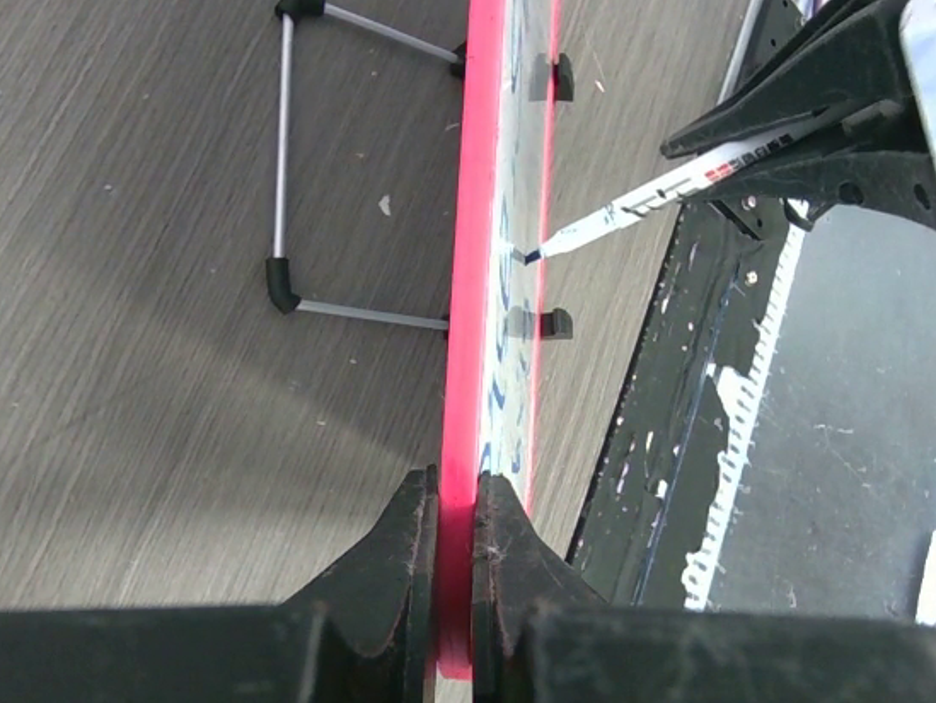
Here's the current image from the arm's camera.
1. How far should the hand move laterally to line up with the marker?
Right by 9.3 cm.
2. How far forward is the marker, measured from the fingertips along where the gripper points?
About 13.6 cm.
